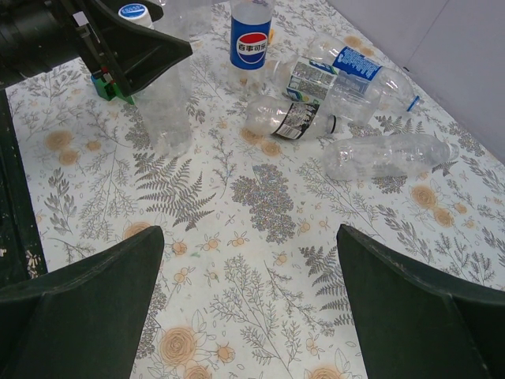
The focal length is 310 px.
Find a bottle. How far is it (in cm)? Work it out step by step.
Pixel: (395, 154)
Opposite edges: (388, 135), (392, 176)
Apparent span = √((392 − 388)² + (176 − 135)²) = 41 px
Real span ≈ 6.3 cm
Depth = focal length × real span ÷ apparent span = 310 × 6.3 ÷ 41 = 47.6 cm
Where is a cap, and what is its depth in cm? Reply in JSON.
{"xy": [134, 12], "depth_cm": 30.5}
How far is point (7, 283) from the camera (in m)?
0.371
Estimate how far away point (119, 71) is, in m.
0.280
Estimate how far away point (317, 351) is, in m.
0.358
